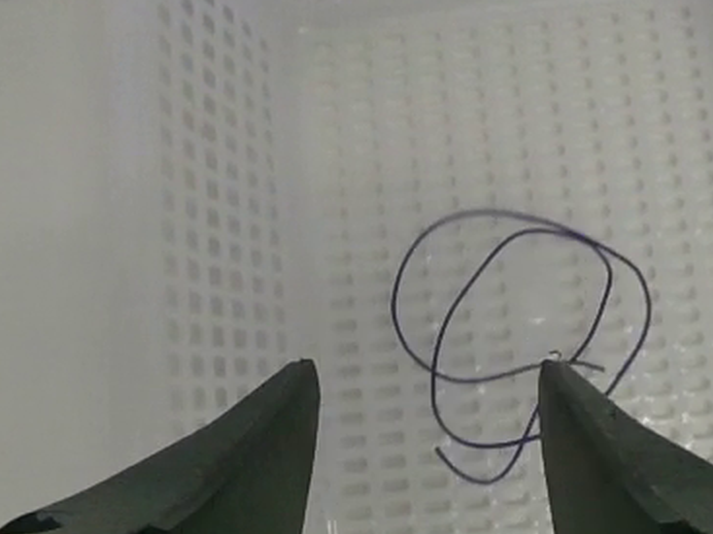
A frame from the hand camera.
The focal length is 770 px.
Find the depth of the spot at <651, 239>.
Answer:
0.304 meters
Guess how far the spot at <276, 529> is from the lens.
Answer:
0.101 meters
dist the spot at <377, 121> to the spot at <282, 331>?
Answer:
0.100 meters
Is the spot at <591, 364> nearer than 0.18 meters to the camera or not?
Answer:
No
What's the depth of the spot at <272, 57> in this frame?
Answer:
0.310 meters
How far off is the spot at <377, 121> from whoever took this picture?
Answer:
0.327 meters
